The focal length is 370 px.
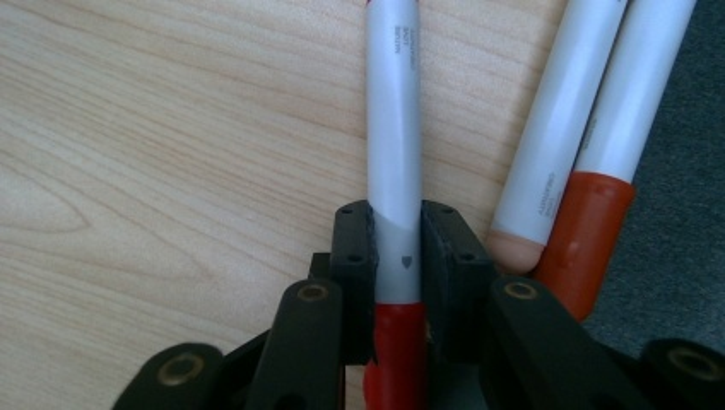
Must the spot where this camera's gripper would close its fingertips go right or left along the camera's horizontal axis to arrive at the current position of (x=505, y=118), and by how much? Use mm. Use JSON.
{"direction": "right", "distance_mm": 35}

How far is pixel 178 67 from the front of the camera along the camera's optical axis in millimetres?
114

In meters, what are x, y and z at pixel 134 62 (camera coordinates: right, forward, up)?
(-0.070, 0.114, 0.044)

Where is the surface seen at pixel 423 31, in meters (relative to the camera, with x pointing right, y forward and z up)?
(0.019, 0.114, 0.053)

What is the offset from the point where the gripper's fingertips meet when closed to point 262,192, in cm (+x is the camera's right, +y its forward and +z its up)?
(-3.9, 0.0, 1.0)

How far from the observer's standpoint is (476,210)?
11.2 centimetres

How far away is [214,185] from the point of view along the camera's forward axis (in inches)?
4.44

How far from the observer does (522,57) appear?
0.113 metres

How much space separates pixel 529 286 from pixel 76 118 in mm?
134

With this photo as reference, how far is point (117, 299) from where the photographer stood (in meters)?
0.112

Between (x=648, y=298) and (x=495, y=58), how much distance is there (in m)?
0.089

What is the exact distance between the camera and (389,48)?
102 millimetres

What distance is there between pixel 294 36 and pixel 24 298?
0.376 ft

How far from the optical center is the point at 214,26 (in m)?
0.114

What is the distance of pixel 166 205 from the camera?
0.113m

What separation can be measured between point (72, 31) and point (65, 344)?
0.315 ft

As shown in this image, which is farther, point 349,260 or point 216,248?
point 216,248

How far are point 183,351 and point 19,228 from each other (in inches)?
3.77

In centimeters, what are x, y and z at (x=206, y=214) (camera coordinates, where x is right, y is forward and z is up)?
(-4.7, 11.3, -0.3)

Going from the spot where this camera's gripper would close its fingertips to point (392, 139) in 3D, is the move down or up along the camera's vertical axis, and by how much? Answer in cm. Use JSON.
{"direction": "up", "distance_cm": 2.3}

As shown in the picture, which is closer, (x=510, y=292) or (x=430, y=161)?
(x=510, y=292)

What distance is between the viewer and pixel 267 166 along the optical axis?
113 millimetres

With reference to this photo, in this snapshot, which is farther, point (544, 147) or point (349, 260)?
point (544, 147)

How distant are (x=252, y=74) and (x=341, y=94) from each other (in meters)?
0.028

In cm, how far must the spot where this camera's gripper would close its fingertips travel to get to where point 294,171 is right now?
3.3
